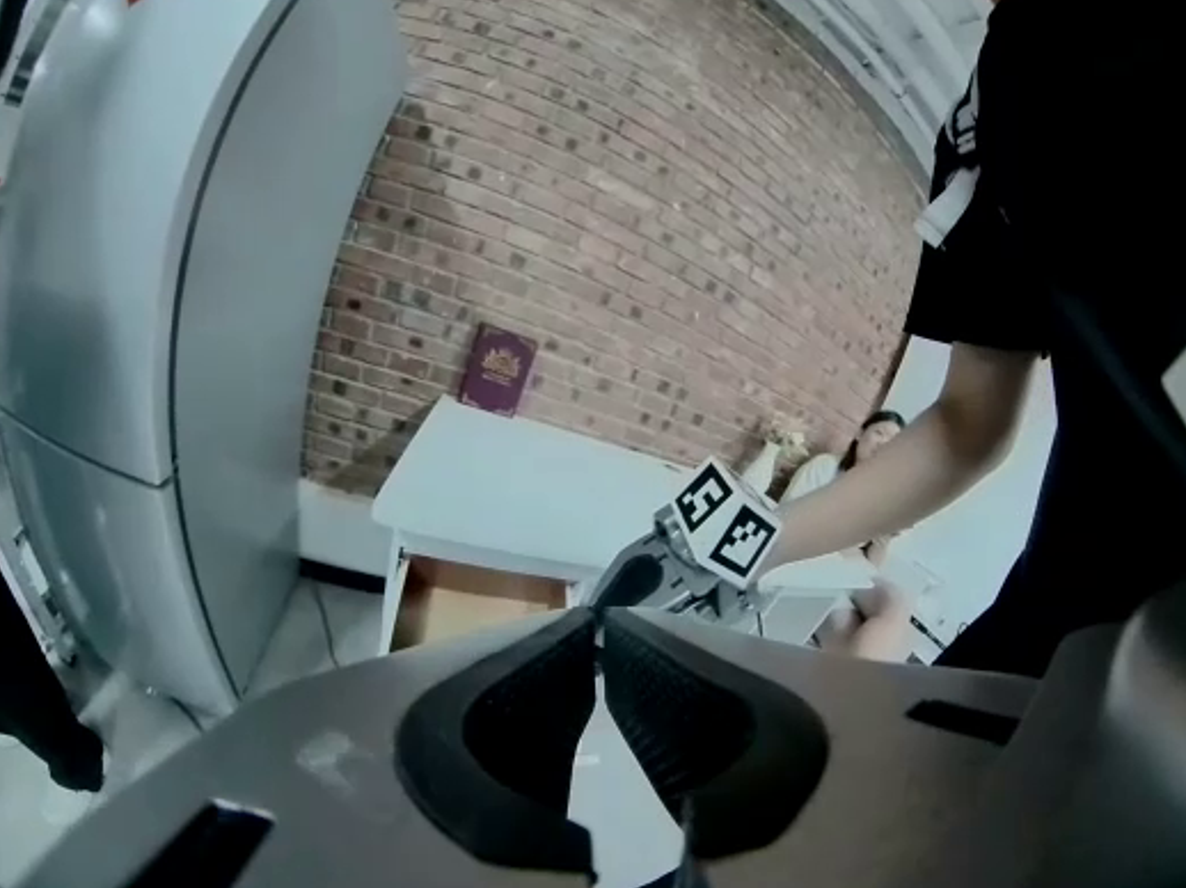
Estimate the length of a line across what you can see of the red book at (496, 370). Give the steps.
Physical size ≈ 15.2 cm
Edges: (467, 361), (524, 379)
Size in the image = √((524 − 467)² + (379 − 361)²) = 60 px
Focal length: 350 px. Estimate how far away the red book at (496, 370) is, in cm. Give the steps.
Depth = focal length × physical size / size in the image = 350 × 15.2 / 60 = 88.7 cm
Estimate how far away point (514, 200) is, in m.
0.748
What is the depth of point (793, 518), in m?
0.325
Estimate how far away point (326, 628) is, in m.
0.812
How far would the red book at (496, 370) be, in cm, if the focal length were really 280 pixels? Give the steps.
Depth = focal length × physical size / size in the image = 280 × 15.2 / 60 = 70.9 cm
